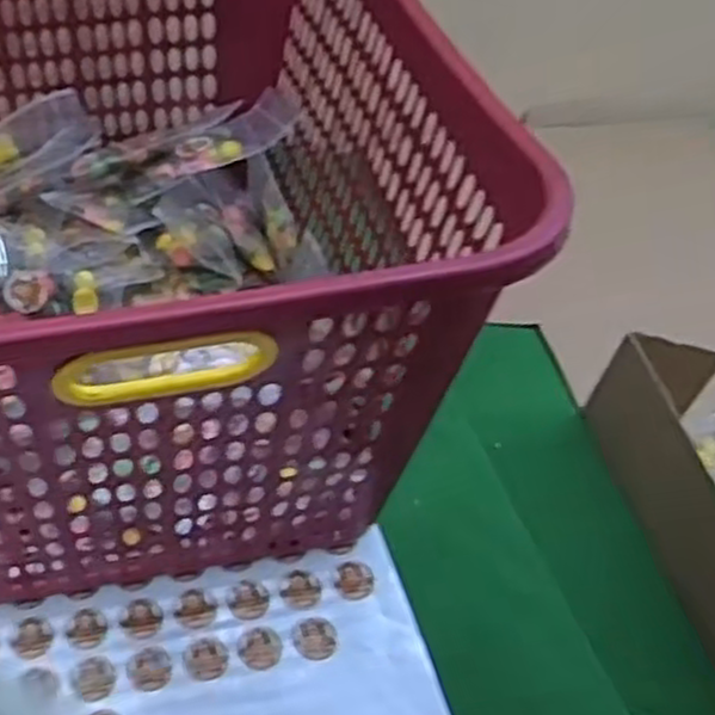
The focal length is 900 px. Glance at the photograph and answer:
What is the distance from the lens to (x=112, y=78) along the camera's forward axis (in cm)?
85.0

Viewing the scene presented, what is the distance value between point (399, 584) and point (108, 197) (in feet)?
1.358

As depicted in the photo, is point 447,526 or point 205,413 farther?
point 447,526

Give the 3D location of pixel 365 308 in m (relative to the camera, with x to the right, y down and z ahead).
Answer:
(0.001, -0.021, 0.425)

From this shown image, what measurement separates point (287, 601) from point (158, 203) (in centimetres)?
36.2

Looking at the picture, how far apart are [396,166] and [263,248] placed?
192 mm

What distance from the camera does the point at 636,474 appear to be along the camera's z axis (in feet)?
2.443

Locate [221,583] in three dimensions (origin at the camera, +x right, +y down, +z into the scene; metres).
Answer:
(-0.101, 0.166, 0.638)

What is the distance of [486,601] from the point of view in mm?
654

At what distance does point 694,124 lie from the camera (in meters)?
1.319

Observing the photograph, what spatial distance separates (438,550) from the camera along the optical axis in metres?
0.679

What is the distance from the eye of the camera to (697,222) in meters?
1.328

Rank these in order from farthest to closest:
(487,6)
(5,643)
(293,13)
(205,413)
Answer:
(487,6)
(293,13)
(5,643)
(205,413)

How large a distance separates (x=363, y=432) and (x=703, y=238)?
3.029ft

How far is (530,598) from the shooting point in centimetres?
65.2

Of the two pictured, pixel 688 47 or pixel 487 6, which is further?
pixel 487 6

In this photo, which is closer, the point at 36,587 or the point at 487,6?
the point at 36,587

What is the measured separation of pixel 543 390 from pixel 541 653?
0.905ft

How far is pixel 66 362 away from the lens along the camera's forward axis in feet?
1.306

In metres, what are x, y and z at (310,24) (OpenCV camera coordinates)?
(-0.046, -0.273, 0.780)

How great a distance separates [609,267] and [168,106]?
0.803 metres

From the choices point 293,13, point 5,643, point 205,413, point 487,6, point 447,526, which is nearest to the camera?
point 205,413

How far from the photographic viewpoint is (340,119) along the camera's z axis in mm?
738
